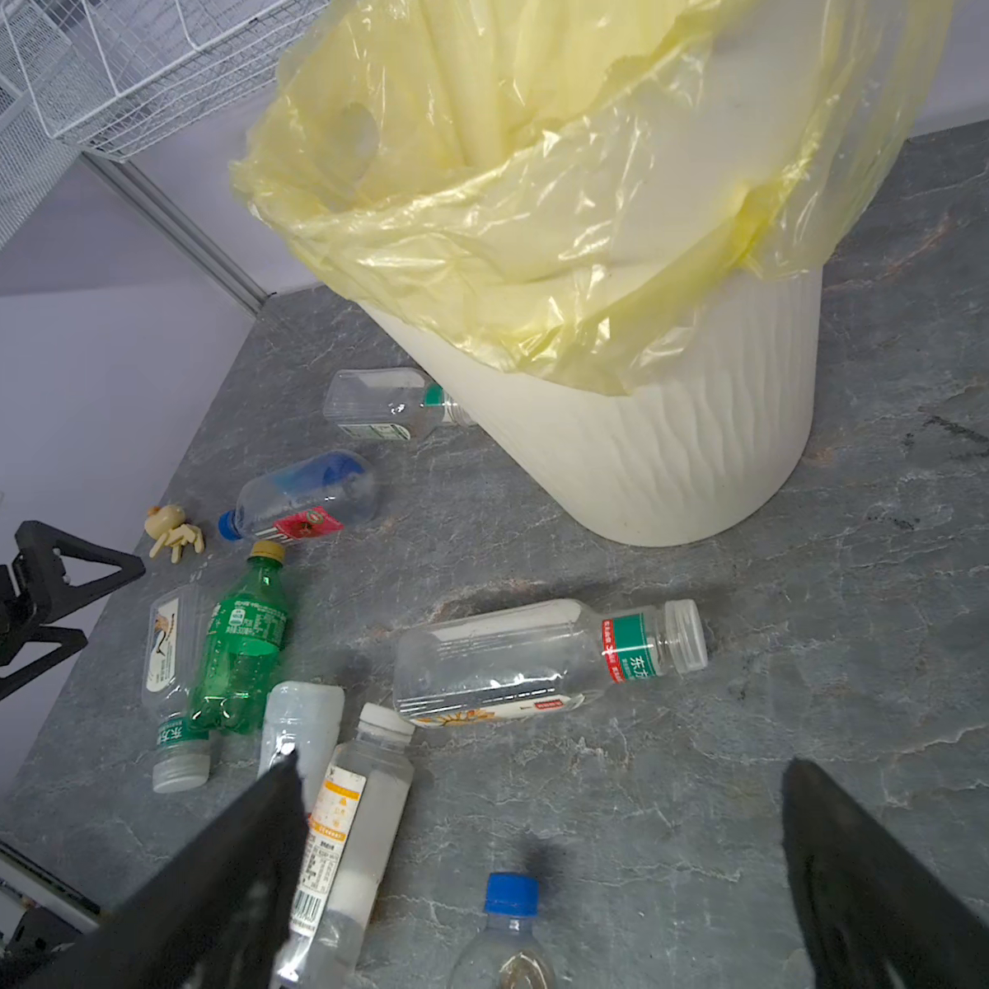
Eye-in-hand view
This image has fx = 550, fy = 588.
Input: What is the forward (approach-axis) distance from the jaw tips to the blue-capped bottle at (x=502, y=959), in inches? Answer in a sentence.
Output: Counting only the direction the gripper points, the blue-capped bottle at (x=502, y=959) is ahead of the jaw tips by 4 inches.
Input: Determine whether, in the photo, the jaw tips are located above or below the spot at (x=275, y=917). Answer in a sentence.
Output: The jaw tips appear above the spot at (x=275, y=917) in the photo.
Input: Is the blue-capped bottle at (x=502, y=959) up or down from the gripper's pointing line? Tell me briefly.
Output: Move the gripper down.
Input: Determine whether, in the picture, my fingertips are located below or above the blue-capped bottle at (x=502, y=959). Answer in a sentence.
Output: In the picture, the fingertips are above the blue-capped bottle at (x=502, y=959).
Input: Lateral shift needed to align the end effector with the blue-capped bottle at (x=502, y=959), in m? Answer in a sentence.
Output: Measured sideways from the fingers, the position of the blue-capped bottle at (x=502, y=959) is 0.02 metres left.
